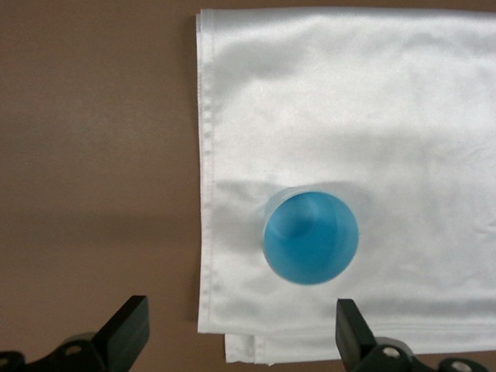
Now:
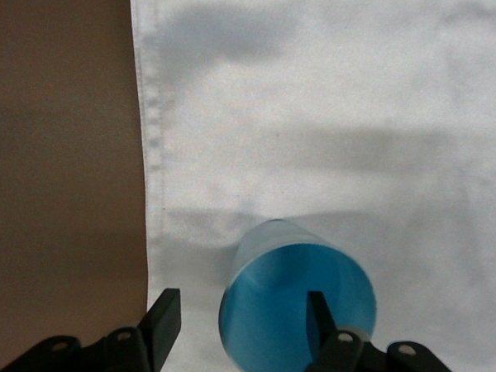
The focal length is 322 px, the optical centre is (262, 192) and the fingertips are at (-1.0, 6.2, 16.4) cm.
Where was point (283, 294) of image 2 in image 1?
[297, 241]
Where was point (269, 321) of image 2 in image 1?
[290, 254]
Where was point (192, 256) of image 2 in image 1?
[233, 214]
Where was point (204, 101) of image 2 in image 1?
[241, 105]
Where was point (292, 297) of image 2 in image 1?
[304, 241]
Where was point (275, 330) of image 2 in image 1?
[294, 258]
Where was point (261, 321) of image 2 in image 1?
[285, 254]
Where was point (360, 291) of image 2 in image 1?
[349, 232]
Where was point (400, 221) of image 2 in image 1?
[380, 187]
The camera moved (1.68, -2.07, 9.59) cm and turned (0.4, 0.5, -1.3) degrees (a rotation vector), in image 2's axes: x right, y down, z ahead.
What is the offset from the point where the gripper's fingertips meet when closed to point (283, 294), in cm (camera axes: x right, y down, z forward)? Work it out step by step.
Same point in image 1: (297, 241)
Lens distortion: small
Without the rotation = (297, 241) rotated by (-0.4, -0.5, 1.3) degrees = (293, 244)
Disparity in y = 244 - 294 = -50 px
Pixels from centre = 244 - 192 = 52 px
Depth = (focal length * move down - pixels from centre * move ahead) / disparity = (322 * (-2.07) - 52 * 9.59) / (-50) = (-666.54 - 498.68) / (-50) = -1165.22 / (-50) = 23.3 cm
Right of the camera = (x - centre x) * depth / focal length = (283 - 262) * 23.3 / 322 = 1.5 cm
Down from the camera = (y - centre y) * depth / focal length = (294 - 192) * 23.3 / 322 = 7.4 cm
From the fingertips = (right, down, depth) - fingertips = (1.5, 7.4, 23.3) - (-1.0, 6.2, 16.4) = (2.5, 1.2, 6.9) cm
Between the fingers? no
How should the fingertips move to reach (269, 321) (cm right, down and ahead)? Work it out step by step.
Same point in image 1: (290, 254)
Lens distortion: small
Without the rotation = (290, 254) rotated by (-0.4, -0.5, 1.3) degrees = (286, 257)
Disparity in y = 257 - 321 = -64 px
Pixels from centre = 257 - 192 = 65 px
Depth = (focal length * move down - pixels from centre * move ahead) / disparity = (322 * (-2.07) - 65 * 9.59) / (-64) = (-666.54 - 623.35) / (-64) = -1289.89 / (-64) = 20.2 cm
Right of the camera = (x - centre x) * depth / focal length = (269 - 262) * 20.2 / 322 = 0.4 cm
Down from the camera = (y - centre y) * depth / focal length = (321 - 192) * 20.2 / 322 = 8.1 cm
From the fingertips = (right, down, depth) - fingertips = (0.4, 8.1, 20.2) - (-1.0, 6.2, 16.4) = (1.4, 1.9, 3.8) cm
Between the fingers? no
